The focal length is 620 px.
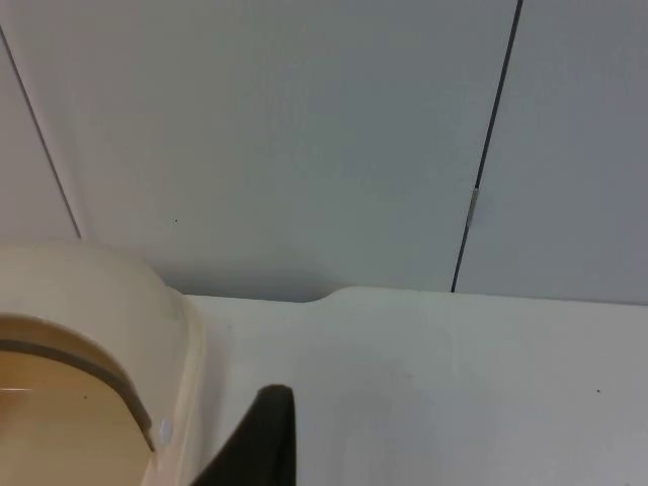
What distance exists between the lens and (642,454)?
0.529 metres

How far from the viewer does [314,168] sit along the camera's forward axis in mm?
555

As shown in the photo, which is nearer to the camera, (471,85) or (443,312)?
(471,85)

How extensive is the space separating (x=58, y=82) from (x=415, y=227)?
0.340 m

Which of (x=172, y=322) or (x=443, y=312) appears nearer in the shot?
(x=172, y=322)

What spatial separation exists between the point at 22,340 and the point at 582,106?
1.381 feet

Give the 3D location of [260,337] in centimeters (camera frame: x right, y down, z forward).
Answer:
(-6.2, 7.8, 61.9)

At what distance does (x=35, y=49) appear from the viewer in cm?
49.8

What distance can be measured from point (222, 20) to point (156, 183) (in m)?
0.187

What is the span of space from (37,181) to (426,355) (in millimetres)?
415

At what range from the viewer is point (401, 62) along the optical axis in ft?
1.537

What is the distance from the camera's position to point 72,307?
1.074 feet

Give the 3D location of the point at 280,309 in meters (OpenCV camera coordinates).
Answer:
(-0.044, 0.051, 0.646)

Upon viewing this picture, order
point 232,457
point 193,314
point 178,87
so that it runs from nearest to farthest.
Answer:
point 232,457 < point 193,314 < point 178,87

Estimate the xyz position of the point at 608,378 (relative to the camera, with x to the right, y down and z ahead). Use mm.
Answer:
(268, 111, 585)

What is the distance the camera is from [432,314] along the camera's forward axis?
640 millimetres

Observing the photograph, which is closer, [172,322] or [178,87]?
[172,322]

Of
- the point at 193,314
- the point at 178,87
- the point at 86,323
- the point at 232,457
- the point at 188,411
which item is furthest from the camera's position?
the point at 178,87

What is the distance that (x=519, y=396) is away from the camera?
0.570m

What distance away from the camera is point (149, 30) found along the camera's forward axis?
474 millimetres

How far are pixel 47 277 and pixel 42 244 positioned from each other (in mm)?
42

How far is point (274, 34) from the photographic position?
0.464 m

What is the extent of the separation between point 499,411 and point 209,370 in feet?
0.890
